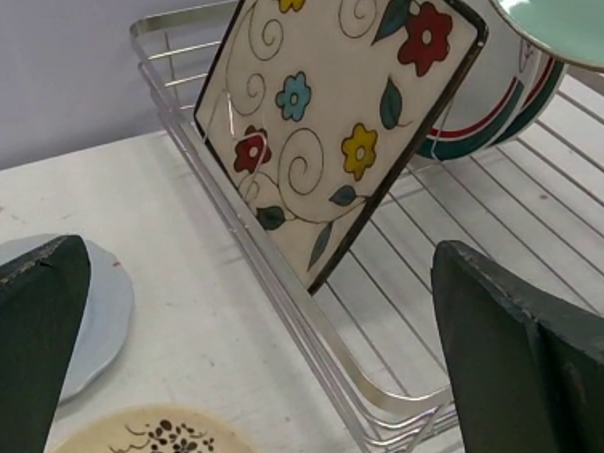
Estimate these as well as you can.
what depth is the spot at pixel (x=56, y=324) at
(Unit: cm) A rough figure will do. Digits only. 13
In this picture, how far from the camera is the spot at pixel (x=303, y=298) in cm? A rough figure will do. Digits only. 38
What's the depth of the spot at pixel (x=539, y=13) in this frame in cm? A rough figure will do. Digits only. 34
